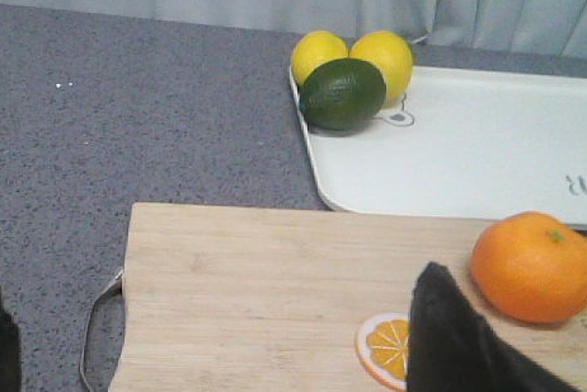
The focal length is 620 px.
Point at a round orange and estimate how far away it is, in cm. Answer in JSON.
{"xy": [538, 270], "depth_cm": 38.5}
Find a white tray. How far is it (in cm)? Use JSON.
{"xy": [475, 145], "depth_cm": 59.8}
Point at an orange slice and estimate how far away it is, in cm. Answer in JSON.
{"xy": [383, 337], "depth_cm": 38.2}
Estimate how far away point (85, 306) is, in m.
0.398
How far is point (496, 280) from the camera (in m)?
0.400
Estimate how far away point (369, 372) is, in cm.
36.3
